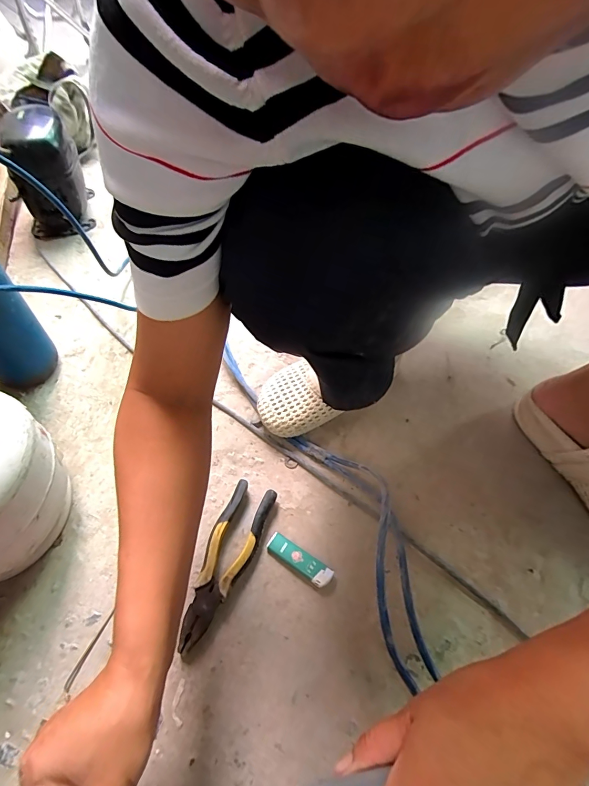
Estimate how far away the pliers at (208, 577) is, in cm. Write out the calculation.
Edge pixels: (268, 490), (184, 655)
Actual size across the view: about 21.9 cm
Size in pixels = sqrt((268 - 184)^2 + (655 - 490)^2) = 185 px
Focal length: about 380 px
Depth = focal length * actual size / size in pixels = 380 * 21.9 / 185 = 45.0 cm
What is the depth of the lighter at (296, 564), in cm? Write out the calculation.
Edge pixels: (269, 540), (331, 582)
Actual size across the view: about 8.9 cm
Size in pixels = sqrt((331 - 269)^2 + (582 - 540)^2) = 75 px
Depth = focal length * actual size / size in pixels = 380 * 8.9 / 75 = 45.1 cm
